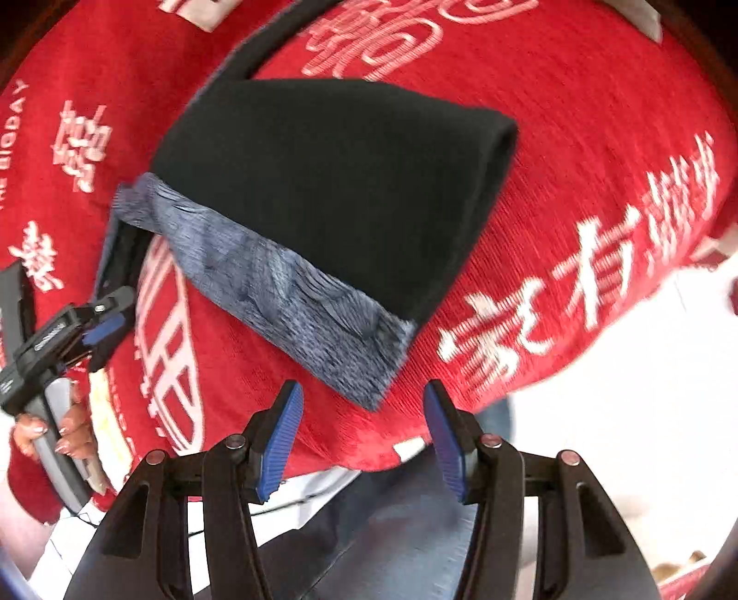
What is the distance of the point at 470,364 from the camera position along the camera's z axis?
12.5 centimetres

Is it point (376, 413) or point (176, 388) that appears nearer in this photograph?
point (376, 413)

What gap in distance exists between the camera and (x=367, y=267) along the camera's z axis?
0.121 meters

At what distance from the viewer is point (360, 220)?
0.117 meters

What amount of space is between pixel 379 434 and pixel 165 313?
0.208 metres

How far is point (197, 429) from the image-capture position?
20.6 cm

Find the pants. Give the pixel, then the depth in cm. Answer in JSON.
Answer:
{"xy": [323, 185], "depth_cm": 12.0}

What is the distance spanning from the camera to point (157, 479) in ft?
0.173

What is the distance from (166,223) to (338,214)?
0.458 feet

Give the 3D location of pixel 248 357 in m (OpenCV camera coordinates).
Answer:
(-0.070, 0.025, 0.163)

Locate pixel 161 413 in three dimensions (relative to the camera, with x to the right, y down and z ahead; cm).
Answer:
(-22.3, 10.9, 24.5)

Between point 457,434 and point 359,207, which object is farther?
point 359,207

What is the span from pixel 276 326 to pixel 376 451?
0.090 meters

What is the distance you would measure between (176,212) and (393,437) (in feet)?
0.666

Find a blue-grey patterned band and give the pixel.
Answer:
(286, 296)

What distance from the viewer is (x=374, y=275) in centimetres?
12.1

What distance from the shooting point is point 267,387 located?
0.520ft

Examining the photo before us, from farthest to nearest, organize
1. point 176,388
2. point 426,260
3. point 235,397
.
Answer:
point 176,388, point 235,397, point 426,260

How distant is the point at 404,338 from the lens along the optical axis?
0.395ft
